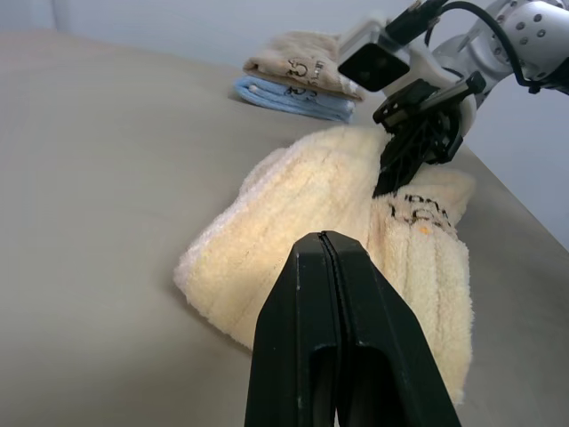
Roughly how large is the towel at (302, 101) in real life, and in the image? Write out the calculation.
True span ≈ 15.2 cm
Opposite edges: (235, 86), (352, 113)
Span in pixels = √((352 − 235)² + (113 − 86)²) = 120 px
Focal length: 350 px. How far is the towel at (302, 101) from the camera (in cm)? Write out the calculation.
Distance = focal length × true span ÷ span in pixels = 350 × 15.2 ÷ 120 = 44.3 cm
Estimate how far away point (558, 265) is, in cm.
24.6
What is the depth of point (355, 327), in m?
0.061
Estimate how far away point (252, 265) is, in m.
0.151
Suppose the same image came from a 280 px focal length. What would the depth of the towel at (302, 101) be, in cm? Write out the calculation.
Distance = focal length × true span ÷ span in pixels = 280 × 15.2 ÷ 120 = 35.5 cm
